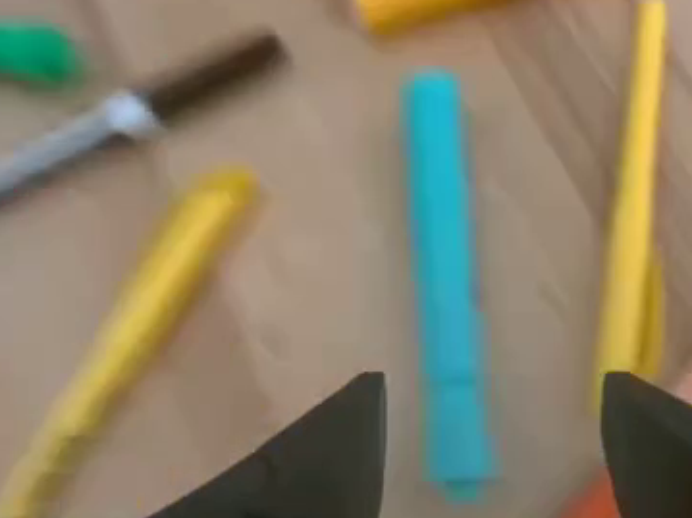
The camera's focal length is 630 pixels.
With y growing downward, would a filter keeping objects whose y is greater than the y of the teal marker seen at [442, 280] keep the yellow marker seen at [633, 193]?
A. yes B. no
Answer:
B
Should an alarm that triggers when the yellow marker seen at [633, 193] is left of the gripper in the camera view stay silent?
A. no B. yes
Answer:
B
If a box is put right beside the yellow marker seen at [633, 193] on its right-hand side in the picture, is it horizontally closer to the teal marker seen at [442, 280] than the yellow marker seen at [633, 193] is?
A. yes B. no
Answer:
B
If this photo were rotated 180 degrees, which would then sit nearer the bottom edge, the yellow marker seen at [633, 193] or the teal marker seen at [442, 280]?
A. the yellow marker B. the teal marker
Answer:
A
